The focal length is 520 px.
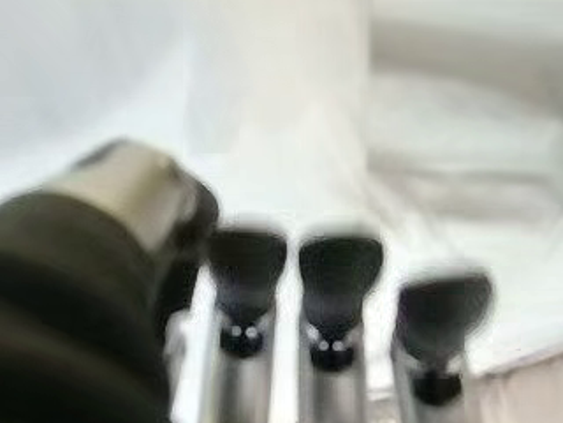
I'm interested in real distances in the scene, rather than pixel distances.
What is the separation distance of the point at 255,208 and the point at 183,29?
0.095 metres

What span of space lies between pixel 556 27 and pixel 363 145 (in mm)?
141

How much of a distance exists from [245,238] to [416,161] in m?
0.205

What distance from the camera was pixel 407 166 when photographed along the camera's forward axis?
0.300 metres

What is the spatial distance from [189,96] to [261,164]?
1.96 inches

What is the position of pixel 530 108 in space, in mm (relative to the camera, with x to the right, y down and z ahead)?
(140, -56, 322)

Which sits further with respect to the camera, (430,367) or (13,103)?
(13,103)

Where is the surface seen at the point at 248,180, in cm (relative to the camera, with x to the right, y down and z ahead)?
(-1.8, -1.6, 28.4)

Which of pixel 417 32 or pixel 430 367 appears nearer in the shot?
pixel 430 367

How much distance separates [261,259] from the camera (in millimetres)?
116

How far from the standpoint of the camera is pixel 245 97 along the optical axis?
0.927 ft

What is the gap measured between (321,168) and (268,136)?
0.033 meters

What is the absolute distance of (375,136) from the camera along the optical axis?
0.977 ft

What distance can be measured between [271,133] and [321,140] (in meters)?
0.026

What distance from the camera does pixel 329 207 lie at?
28.9 centimetres

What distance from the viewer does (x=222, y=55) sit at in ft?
0.925

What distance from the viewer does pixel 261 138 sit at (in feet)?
0.931

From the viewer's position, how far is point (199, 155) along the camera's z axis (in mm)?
277

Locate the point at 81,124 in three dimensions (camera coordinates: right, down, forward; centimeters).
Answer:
(-9.9, -4.2, 26.4)

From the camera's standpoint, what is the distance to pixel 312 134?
0.288 metres

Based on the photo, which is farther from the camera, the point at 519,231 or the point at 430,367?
the point at 519,231
